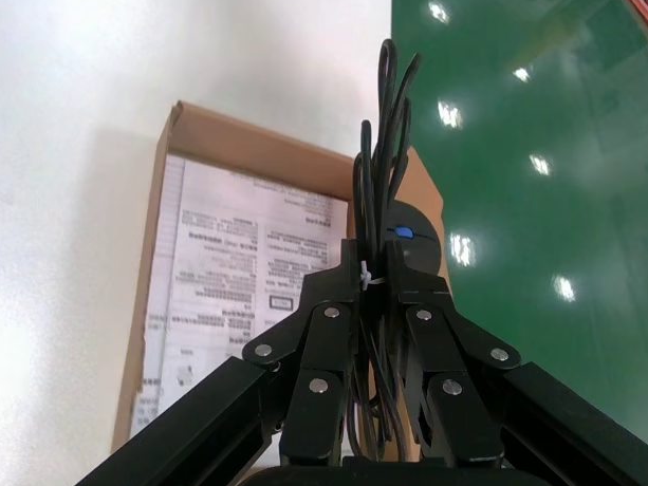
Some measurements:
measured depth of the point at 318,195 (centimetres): 38.8
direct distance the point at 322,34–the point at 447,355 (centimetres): 44.1
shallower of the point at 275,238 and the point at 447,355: point at 447,355
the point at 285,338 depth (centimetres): 10.7
